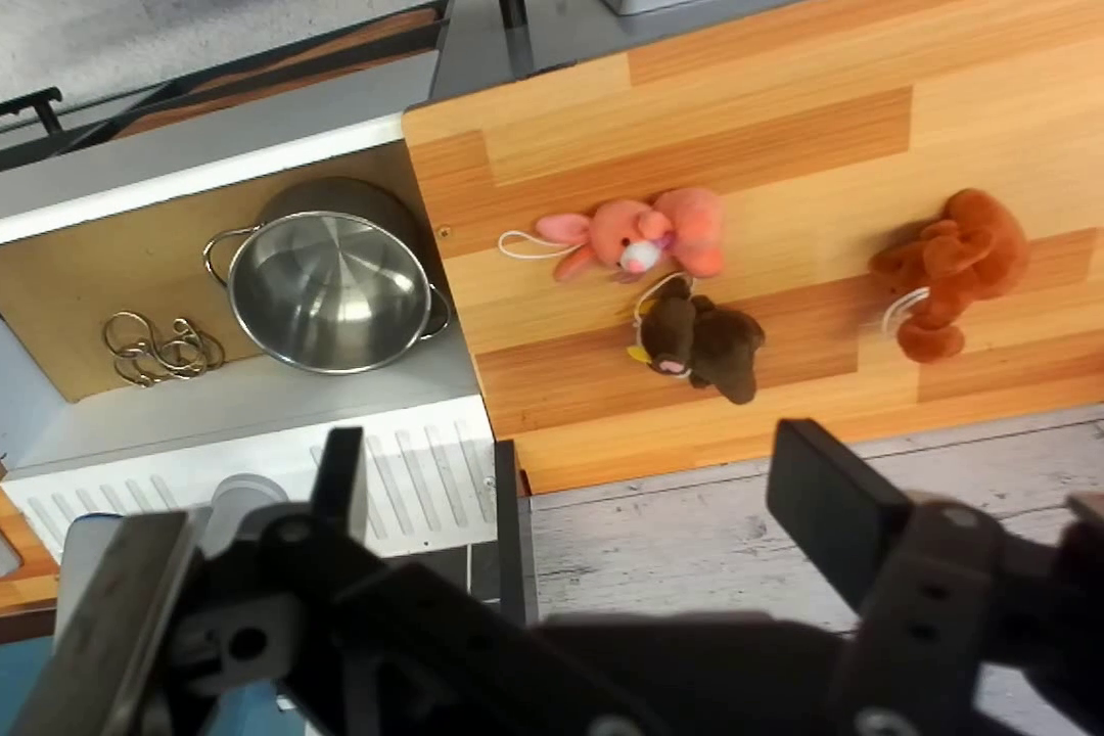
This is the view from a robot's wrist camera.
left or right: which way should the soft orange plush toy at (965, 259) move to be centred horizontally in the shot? left
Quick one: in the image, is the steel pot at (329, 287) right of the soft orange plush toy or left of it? left
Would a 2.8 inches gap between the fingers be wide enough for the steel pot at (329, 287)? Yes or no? No
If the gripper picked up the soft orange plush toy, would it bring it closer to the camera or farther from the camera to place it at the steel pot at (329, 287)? farther
